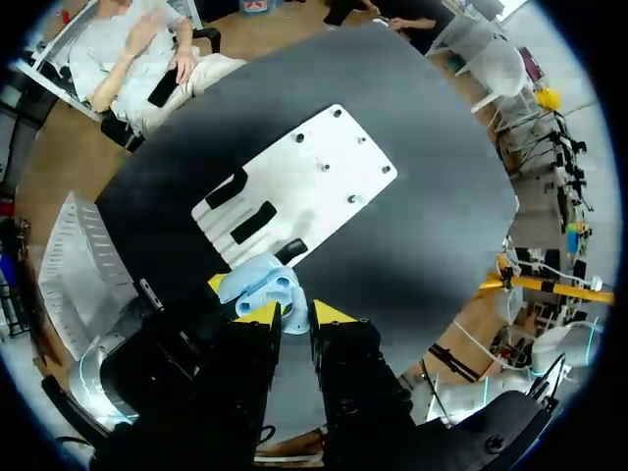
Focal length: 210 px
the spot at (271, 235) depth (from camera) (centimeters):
29
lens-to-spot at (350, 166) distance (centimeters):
30
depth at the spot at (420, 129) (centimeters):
33
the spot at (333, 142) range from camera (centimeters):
30
